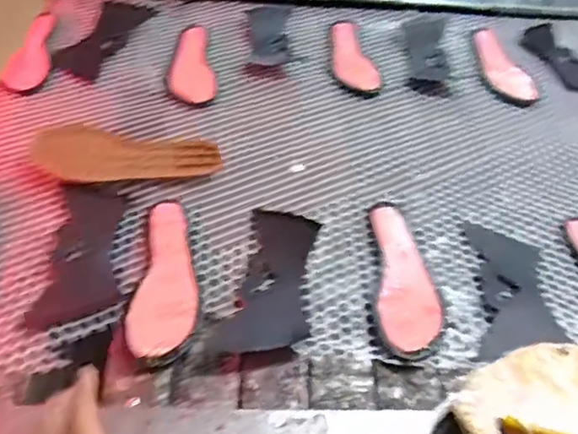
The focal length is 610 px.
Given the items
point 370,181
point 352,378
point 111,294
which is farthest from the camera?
point 370,181

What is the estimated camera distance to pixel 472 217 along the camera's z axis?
78.1cm

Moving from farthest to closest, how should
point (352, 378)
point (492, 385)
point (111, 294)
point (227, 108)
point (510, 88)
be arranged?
point (510, 88), point (227, 108), point (111, 294), point (352, 378), point (492, 385)

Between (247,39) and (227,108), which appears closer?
(227,108)

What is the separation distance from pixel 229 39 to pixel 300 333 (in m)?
0.585

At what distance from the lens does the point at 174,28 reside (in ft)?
3.387

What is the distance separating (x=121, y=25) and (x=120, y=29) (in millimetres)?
13

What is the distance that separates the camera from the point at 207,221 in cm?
73.9

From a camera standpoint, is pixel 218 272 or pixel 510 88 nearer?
pixel 218 272

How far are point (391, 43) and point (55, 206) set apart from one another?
24.01 inches

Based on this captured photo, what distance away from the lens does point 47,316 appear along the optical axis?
0.632 m

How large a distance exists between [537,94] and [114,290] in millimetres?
724

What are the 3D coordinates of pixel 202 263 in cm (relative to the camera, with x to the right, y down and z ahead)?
(-9.9, 5.2, 69.7)

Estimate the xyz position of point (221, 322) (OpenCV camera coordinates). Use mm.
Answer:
(-71, 112, 645)

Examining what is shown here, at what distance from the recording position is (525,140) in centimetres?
94.7

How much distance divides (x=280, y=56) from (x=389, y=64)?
0.179 metres

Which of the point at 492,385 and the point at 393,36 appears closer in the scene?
the point at 492,385

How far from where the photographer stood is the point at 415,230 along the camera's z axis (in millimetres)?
757

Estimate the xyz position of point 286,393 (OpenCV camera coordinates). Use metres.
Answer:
(-0.002, 0.169, 0.586)

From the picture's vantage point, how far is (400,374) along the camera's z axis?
601 mm

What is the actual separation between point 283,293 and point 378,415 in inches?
6.98

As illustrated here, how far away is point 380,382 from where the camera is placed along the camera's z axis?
60.1 cm

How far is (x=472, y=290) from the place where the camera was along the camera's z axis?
0.683m
